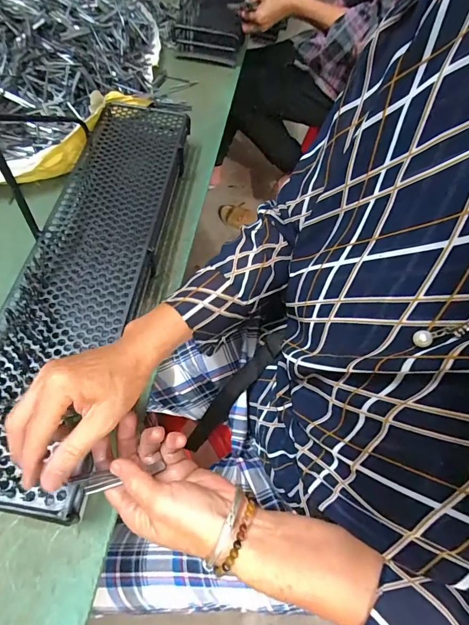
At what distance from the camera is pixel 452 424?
20.9 centimetres

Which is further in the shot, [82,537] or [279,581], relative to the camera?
[82,537]

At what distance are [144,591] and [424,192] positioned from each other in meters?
0.493

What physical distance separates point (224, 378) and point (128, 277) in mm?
184

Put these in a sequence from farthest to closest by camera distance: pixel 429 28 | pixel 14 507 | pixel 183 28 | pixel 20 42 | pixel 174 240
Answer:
pixel 183 28, pixel 20 42, pixel 174 240, pixel 14 507, pixel 429 28

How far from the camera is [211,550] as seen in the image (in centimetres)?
26.0

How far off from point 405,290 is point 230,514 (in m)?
0.197

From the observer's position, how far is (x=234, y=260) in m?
0.360

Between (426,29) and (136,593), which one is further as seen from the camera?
(136,593)

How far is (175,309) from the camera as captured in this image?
326 millimetres

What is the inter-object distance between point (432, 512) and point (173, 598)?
1.153 feet

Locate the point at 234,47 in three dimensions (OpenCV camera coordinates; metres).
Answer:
(-0.005, -0.624, 0.816)

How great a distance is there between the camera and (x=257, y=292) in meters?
0.372

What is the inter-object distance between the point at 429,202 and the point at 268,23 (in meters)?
0.783

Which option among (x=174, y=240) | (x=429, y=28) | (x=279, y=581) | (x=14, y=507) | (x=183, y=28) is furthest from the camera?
(x=183, y=28)

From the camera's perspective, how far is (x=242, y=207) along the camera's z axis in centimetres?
143.7

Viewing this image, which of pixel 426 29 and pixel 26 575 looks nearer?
pixel 426 29

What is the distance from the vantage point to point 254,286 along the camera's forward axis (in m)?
0.366

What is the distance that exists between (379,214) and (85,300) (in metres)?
0.320

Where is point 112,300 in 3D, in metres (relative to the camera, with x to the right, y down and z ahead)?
(-0.146, -0.016, 0.412)

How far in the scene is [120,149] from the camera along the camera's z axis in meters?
0.547

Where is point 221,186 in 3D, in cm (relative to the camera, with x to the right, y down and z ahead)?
(-6.5, -55.1, 152.1)

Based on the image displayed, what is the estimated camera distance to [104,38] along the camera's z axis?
0.761 metres
